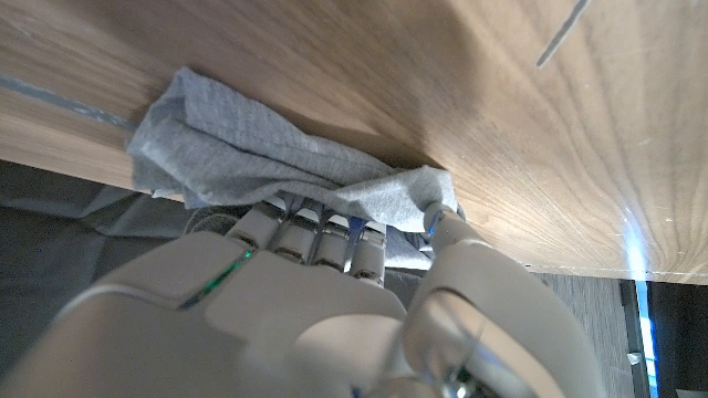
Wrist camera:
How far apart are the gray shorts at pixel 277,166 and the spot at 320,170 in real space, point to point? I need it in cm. 1.9 cm.
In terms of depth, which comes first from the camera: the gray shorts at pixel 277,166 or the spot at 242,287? The spot at 242,287.
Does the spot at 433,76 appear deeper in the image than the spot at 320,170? Nope.
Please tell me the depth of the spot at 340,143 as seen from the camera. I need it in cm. 10.9 cm.
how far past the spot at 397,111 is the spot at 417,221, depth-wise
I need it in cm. 2.8 cm.
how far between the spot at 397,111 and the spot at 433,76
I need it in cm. 1.9 cm.
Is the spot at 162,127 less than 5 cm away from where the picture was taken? Nope.
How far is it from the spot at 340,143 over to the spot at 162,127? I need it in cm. 6.8 cm.
